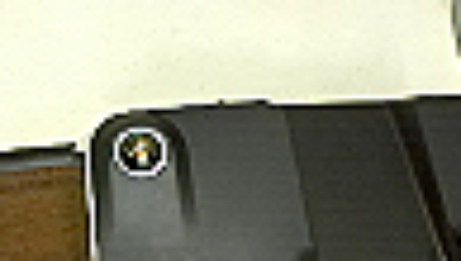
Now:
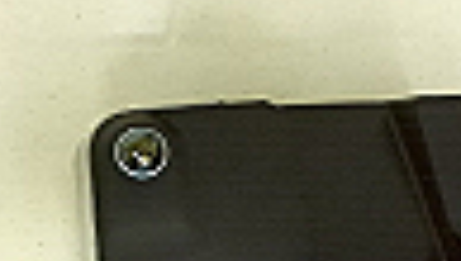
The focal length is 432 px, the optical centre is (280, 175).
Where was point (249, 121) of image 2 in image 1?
[248, 121]
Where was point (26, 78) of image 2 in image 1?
[25, 78]
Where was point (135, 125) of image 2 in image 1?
[135, 125]
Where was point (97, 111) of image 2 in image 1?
[96, 111]
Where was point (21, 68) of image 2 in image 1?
[20, 69]
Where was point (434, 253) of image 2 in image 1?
[434, 254]
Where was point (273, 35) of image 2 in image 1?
[272, 35]
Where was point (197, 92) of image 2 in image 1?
[196, 92]
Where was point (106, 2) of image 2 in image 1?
[106, 2]
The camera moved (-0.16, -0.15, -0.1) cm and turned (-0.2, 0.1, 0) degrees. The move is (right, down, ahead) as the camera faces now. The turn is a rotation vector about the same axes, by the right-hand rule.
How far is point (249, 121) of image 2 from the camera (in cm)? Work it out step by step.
In image 1: (248, 121)
Lens distortion: small
Without the rotation = (248, 121) rotated by (0.2, -0.1, 0) degrees = (247, 119)
Disparity in x = 247 − 249 = -2 px, too small to triangulate
Depth ≈ 50.2 cm
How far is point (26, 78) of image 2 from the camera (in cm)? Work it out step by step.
In image 1: (25, 78)
Lens distortion: small
Without the rotation = (25, 78) rotated by (0.2, -0.1, 0) degrees = (24, 76)
Disparity in x = 24 − 26 = -2 px, too small to triangulate
Depth ≈ 69.5 cm
